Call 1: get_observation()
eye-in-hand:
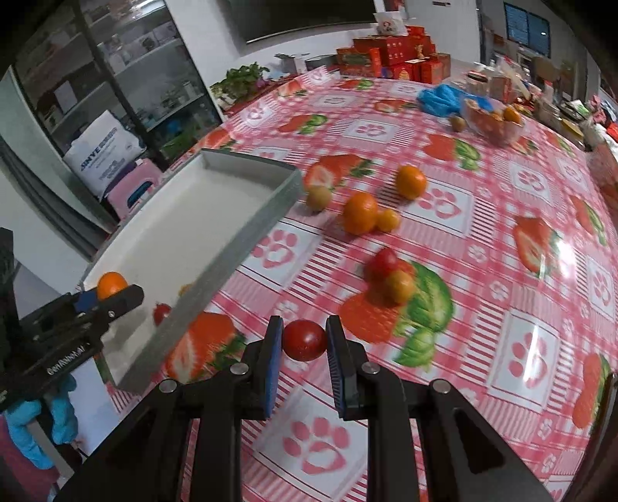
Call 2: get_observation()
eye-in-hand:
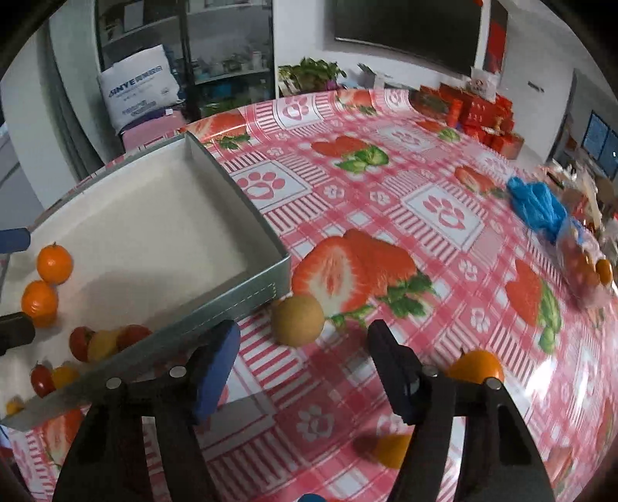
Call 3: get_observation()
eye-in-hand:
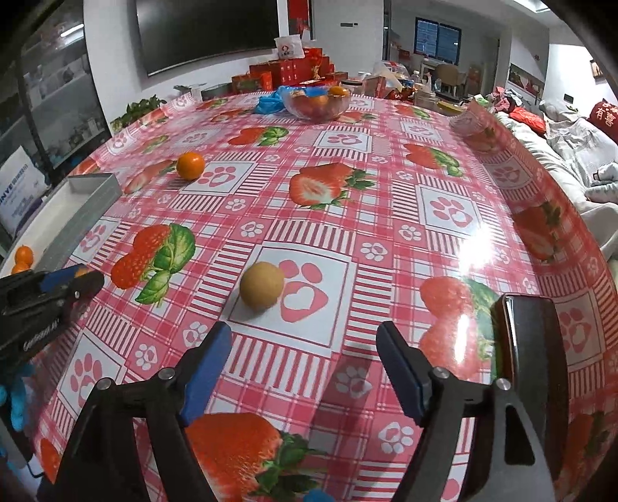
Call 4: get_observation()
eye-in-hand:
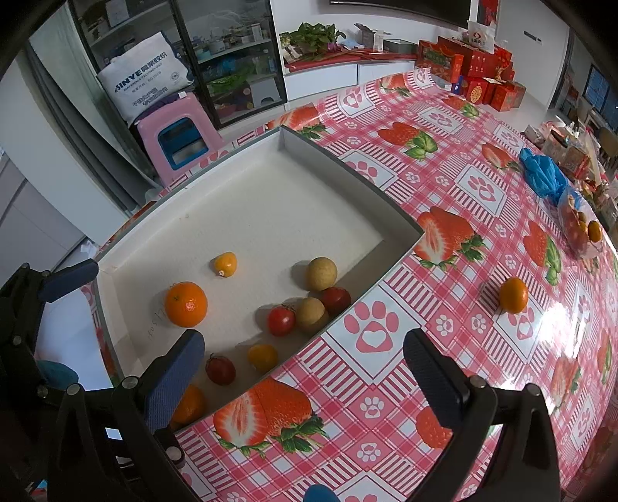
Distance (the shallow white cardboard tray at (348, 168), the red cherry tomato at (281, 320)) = 156 mm
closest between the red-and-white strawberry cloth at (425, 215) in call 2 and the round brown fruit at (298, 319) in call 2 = The round brown fruit
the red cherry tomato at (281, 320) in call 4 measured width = 22 mm
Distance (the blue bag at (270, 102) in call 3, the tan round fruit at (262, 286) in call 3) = 419 mm
